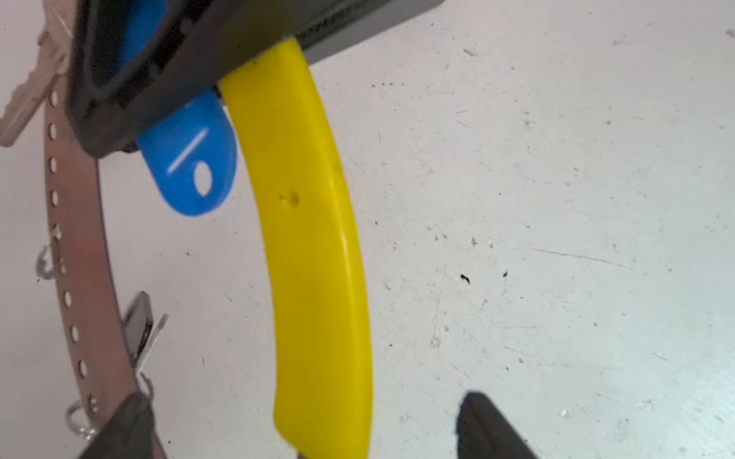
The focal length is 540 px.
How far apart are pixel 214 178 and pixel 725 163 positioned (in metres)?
0.317

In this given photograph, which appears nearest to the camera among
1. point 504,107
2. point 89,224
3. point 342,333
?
point 342,333

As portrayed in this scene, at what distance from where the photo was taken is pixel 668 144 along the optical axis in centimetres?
32.7

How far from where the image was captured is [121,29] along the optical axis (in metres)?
0.101

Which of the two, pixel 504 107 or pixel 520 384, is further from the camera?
pixel 504 107

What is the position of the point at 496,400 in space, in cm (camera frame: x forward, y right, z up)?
(30.7, 6.3, -7.7)

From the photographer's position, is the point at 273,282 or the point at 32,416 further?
the point at 32,416

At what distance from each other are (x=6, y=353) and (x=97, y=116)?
11.61 inches

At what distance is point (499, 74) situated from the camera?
343 millimetres

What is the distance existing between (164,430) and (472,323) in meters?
0.177

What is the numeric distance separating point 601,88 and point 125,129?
308 mm

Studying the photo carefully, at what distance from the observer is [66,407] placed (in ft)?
1.049

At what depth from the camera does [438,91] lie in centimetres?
34.4

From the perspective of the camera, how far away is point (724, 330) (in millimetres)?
308

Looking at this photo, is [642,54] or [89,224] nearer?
[89,224]

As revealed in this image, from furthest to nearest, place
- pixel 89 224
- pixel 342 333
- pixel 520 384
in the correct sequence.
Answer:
pixel 520 384, pixel 89 224, pixel 342 333

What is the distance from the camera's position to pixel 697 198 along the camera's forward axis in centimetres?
32.1

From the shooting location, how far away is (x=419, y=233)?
1.071ft

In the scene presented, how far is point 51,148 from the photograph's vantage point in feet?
0.414

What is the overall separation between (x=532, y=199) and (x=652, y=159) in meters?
0.070

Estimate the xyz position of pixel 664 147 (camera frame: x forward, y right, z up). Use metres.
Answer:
(0.327, 0.166, 0.047)

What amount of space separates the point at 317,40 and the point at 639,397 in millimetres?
273

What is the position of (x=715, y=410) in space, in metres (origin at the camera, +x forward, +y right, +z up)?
(0.301, 0.163, -0.075)
